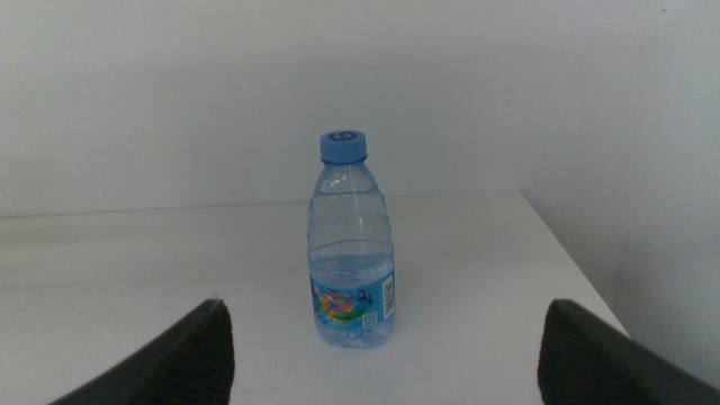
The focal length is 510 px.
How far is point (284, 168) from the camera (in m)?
0.650
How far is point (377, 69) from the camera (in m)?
0.596
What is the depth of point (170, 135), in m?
0.628
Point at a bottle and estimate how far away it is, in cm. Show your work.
Pixel: (351, 259)
Edge pixels: (345, 130), (354, 346)
Size in pixels = √((354 − 345)² + (346 − 130)²) = 216 px
Physical size ≈ 16.6 cm
Distance from the camera = focal length × physical size ÷ size in pixels = 510 × 16.6 ÷ 216 = 39.2 cm
